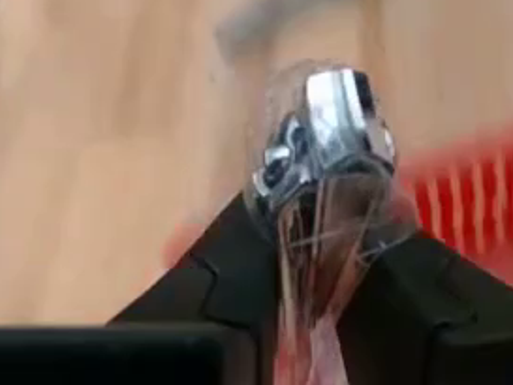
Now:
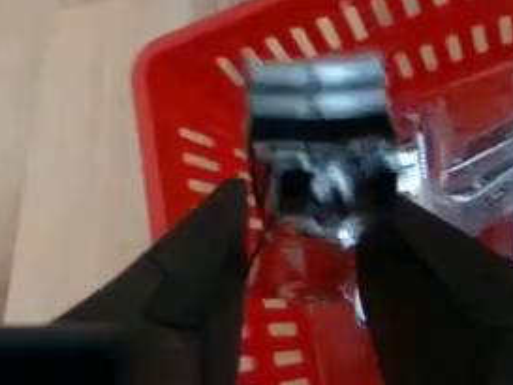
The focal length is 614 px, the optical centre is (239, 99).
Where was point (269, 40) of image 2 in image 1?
hidden
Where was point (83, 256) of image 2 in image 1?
hidden
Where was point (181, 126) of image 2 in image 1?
hidden
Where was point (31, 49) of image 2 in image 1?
[57, 173]
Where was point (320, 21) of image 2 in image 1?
hidden
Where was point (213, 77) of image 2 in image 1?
hidden
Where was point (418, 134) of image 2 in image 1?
hidden
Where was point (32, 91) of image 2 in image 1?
[55, 213]
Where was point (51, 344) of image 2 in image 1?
on the gripper
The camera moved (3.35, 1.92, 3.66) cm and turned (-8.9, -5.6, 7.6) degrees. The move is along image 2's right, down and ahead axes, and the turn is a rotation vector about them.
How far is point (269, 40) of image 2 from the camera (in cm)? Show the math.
Match in image 1: hidden, so can't triangulate
Depth by eye ≈ 15.3 cm
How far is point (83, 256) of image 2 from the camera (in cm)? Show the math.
Match in image 1: hidden, so can't triangulate
Depth by eye ≈ 20.9 cm
